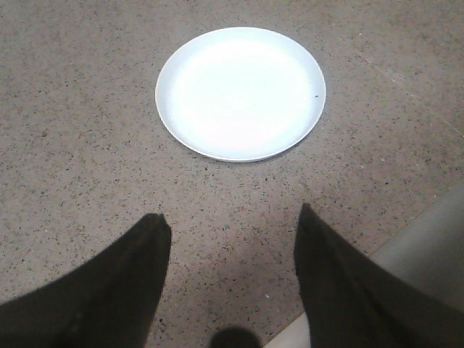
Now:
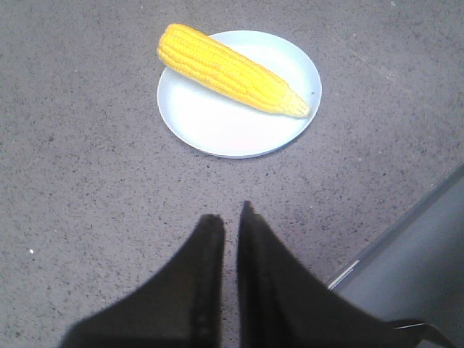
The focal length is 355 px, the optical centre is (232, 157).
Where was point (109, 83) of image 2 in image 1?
[106, 78]
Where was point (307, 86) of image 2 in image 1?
[311, 89]
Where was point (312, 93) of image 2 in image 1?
[316, 96]
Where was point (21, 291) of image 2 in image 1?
[10, 294]
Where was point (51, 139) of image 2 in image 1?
[44, 135]
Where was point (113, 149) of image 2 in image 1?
[108, 148]
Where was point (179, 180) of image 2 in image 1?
[176, 182]
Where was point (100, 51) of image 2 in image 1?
[97, 43]
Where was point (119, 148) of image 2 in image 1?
[114, 147]
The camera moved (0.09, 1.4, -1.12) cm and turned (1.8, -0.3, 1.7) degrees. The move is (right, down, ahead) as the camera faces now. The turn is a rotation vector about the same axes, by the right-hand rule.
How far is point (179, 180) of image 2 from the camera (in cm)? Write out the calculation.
Match in image 1: (176, 182)
Lens distortion: small
Corrected for the turn = (176, 182) rotated by (-1.8, 0.3, -1.7) degrees = (179, 195)
Parallax in y = 195 - 180 = 15 px
Pixels from centre = 195 - 157 = 38 px
Depth = (focal length · move down - pixels from centre · move ahead) / parallax = (355 · 1.4 - 38 · (-1.12)) / 15 = (497 - (-42.56)) / 15 = 539.56 / 15 = 36.0 cm
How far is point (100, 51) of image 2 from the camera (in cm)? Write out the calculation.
Match in image 1: (97, 43)
Lens distortion: small
Corrected for the turn = (97, 43) rotated by (-1.8, 0.3, -1.7) degrees = (97, 59)
Parallax in y = 59 - 51 = 8 px, too small to triangulate
Depth ≈ 47.4 cm
